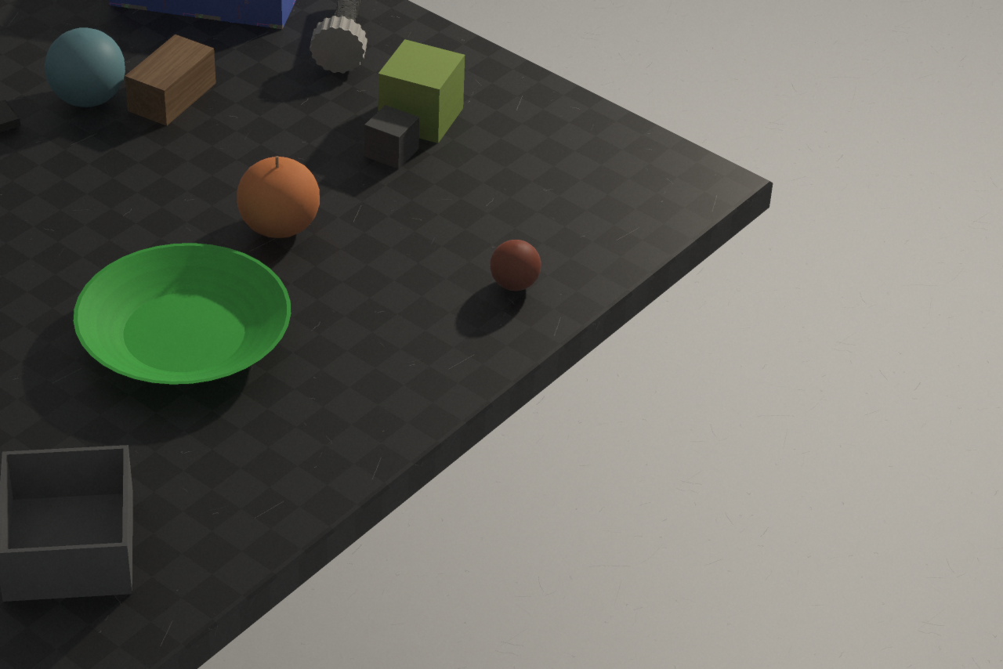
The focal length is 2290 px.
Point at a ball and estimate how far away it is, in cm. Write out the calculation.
Position in the image: (515, 265)
Edge pixels: (490, 265), (540, 265)
Size in pixels = 540 - 490 = 50 px
True size ≈ 3.9 cm
Distance from the camera = focal length × true size / size in pixels = 2290 × 3.9 / 50 = 178.6 cm
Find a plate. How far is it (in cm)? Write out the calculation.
Position in the image: (182, 313)
Edge pixels: (73, 317), (290, 309)
Size in pixels = √((290 - 73)² + (317 - 309)²) = 217 px
True size ≈ 16.1 cm
Distance from the camera = focal length × true size / size in pixels = 2290 × 16.1 / 217 = 169.9 cm
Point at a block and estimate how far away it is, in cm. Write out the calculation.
Position in the image: (170, 79)
Edge pixels: (132, 112), (208, 47)
Size in pixels = √((208 - 132)² + (112 - 47)²) = 100 px
True size ≈ 8.6 cm
Distance from the camera = focal length × true size / size in pixels = 2290 × 8.6 / 100 = 196.9 cm
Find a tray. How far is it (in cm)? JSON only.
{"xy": [66, 523], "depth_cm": 157.9}
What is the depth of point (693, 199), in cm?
188.5
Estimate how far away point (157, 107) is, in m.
1.93
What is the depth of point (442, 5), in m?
3.42
